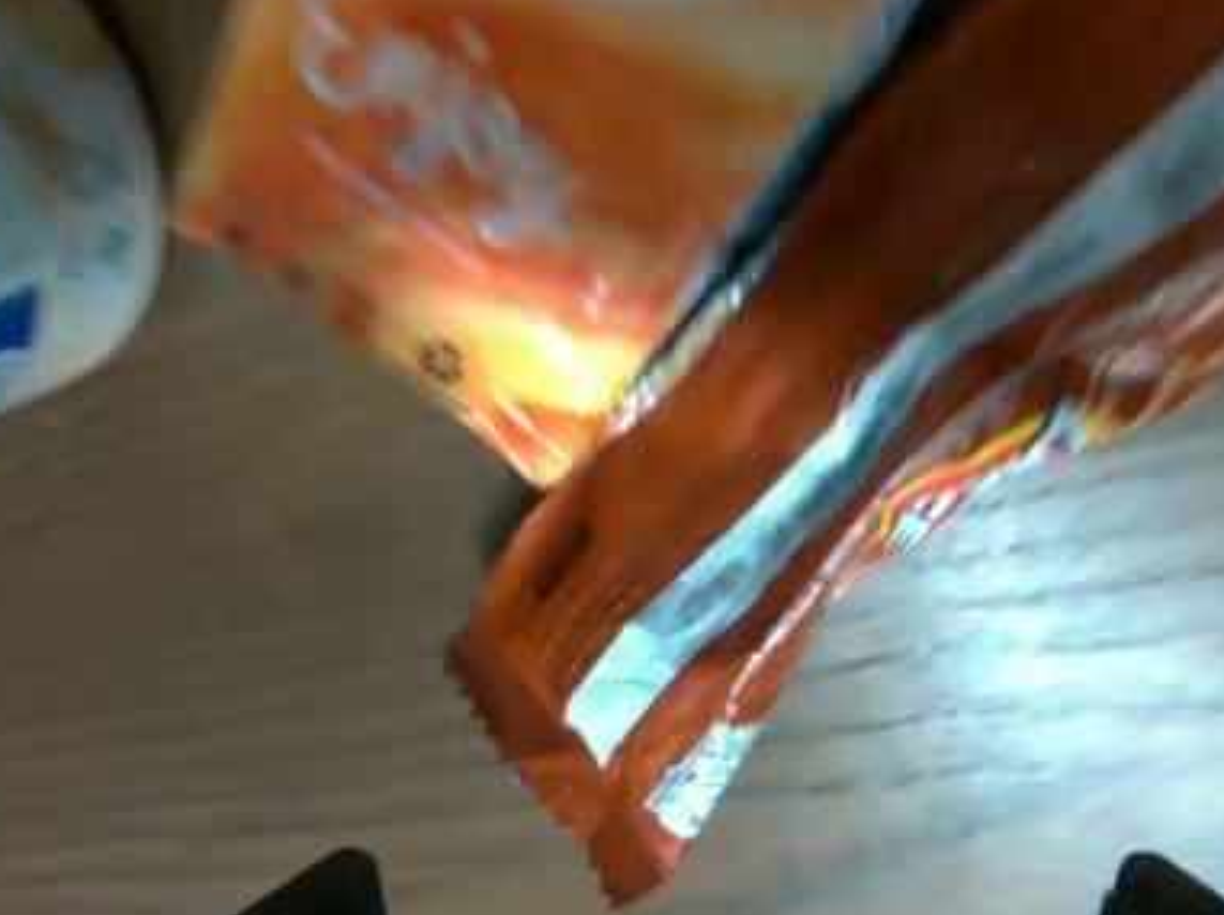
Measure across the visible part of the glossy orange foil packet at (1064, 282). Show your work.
Physical size ≈ 4.4 cm
Edge pixels: (902, 75), (1165, 412)
Apparent size = sqrt((1165 - 902)^2 + (412 - 75)^2) = 427 px
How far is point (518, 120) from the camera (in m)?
0.10
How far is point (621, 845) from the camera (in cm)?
13.8
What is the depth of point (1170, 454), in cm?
12.9
